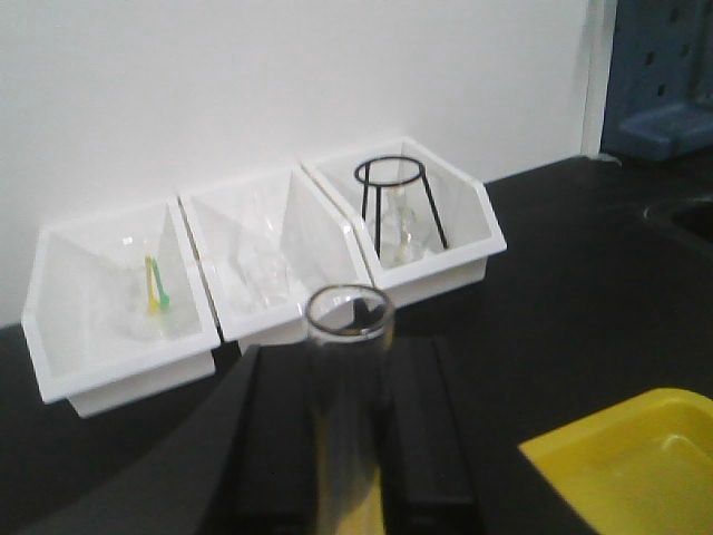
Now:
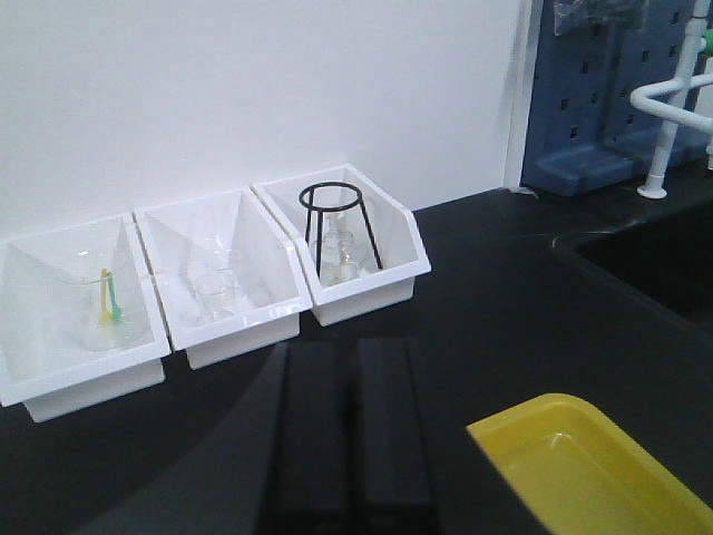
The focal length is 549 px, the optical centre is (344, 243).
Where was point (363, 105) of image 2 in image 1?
[421, 68]
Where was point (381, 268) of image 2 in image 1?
[447, 247]
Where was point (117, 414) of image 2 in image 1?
[166, 410]
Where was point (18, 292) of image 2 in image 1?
[62, 282]
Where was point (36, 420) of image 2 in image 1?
[81, 416]
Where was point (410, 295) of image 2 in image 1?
[482, 277]
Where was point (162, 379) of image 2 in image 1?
[212, 372]
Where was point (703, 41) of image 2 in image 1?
out of view
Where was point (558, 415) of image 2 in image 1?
[672, 414]
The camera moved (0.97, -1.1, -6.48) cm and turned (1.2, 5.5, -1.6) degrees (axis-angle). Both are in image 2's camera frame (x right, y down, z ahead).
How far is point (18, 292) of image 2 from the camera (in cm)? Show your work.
Same point in image 1: (62, 282)
Lens distortion: small
Corrected for the turn = (62, 282) rotated by (-1.2, -5.5, 1.6) degrees = (-10, 287)
Shift in x = -10 - 18 = -28 px
Pixels from centre = -10 - 344 = -354 px
Depth = (focal length * move right - pixels from centre * move ahead) / shift = (549 * 0.97 - (-354) * (-6.48)) / (-28) = (532.53 - 2293.92) / (-28) = -1761.39 / (-28) = 62.9 cm
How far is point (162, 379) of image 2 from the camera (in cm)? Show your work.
Same point in image 1: (212, 372)
Lens distortion: small
Corrected for the turn = (212, 372) rotated by (-1.2, -5.5, 1.6) degrees = (150, 383)
Shift in x = 150 - 162 = -12 px
Pixels from centre = 150 - 344 = -194 px
Depth = (focal length * move right - pixels from centre * move ahead) / shift = (549 * 0.97 - (-194) * (-6.48)) / (-12) = (532.53 - 1257.12) / (-12) = -724.59 / (-12) = 60.4 cm
